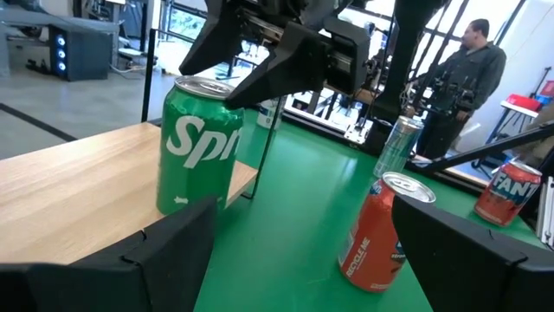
The red can at (372, 258) lands on which side, left or right, if the image is flipped top-to-bottom? right
Which side border of the image, left or right, has more space between it and the red can at (372, 258)? left
